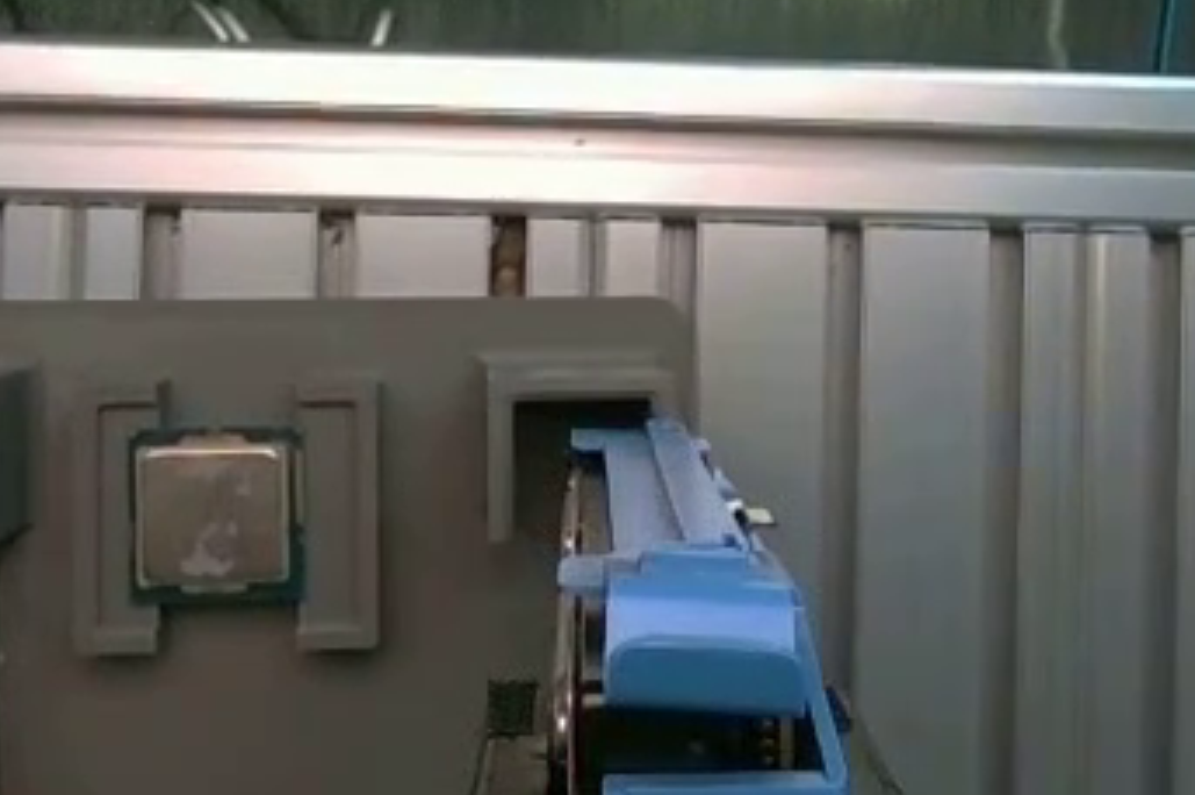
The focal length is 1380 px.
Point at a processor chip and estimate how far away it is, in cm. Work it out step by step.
Position in the image: (217, 493)
Opposite edges: (216, 434), (216, 597)
Size in the image = 597 - 434 = 163 px
Real size ~ 3.6 cm
Depth = focal length * real size / size in the image = 1380 * 3.6 / 163 = 30.5 cm
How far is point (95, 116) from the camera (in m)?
0.319
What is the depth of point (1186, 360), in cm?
33.7
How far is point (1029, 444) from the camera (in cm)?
33.3
